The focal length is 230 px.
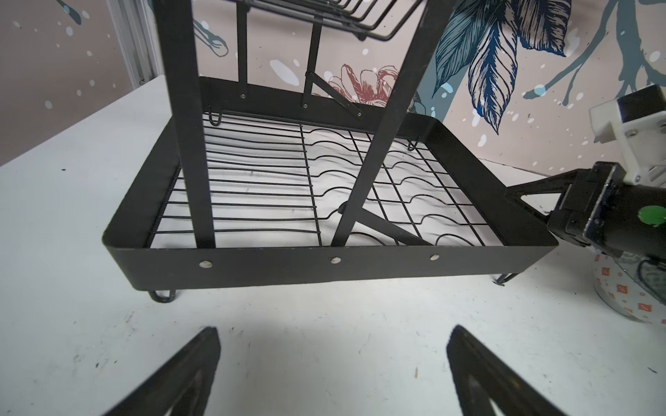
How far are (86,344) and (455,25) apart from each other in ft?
2.059

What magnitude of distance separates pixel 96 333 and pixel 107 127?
0.897 ft

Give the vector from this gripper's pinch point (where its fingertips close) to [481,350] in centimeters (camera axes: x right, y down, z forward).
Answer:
(5.0, -0.6, -1.7)

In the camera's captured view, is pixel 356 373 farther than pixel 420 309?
No

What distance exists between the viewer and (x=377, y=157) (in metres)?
0.152

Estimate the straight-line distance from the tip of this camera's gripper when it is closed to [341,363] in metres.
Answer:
0.124

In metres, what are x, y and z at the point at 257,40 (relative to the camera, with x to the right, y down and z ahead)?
(-0.144, -0.294, 0.452)

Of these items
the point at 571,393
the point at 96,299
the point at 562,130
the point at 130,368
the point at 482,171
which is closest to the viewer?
the point at 130,368

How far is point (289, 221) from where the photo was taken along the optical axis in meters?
0.273

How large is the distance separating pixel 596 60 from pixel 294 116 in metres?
0.599

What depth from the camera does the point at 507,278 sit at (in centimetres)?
28.6

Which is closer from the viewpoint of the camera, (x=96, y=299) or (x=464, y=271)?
(x=96, y=299)

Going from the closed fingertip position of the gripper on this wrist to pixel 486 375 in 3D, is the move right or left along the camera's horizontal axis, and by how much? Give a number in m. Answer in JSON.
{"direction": "right", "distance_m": 0.048}

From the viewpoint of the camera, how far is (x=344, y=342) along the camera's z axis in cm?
20.4

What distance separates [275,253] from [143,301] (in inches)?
4.64

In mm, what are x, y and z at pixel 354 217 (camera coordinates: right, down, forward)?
(18, 11, 183)

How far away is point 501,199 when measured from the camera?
31.6 cm

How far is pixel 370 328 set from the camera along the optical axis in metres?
0.218

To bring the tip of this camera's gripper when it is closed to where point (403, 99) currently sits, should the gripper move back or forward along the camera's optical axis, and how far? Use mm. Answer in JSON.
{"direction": "forward", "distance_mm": 37}

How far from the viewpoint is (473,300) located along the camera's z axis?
0.268 m

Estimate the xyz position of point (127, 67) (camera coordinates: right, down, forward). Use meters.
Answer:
(-0.390, -0.242, 0.445)

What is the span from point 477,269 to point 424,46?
0.237 meters

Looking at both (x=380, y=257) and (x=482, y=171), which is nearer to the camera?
(x=380, y=257)

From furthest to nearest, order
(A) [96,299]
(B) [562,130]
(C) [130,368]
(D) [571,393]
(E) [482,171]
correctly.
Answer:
(B) [562,130] → (E) [482,171] → (D) [571,393] → (A) [96,299] → (C) [130,368]

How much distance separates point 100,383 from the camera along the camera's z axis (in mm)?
153

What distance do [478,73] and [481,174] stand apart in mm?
263

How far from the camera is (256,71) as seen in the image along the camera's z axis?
19.10 inches
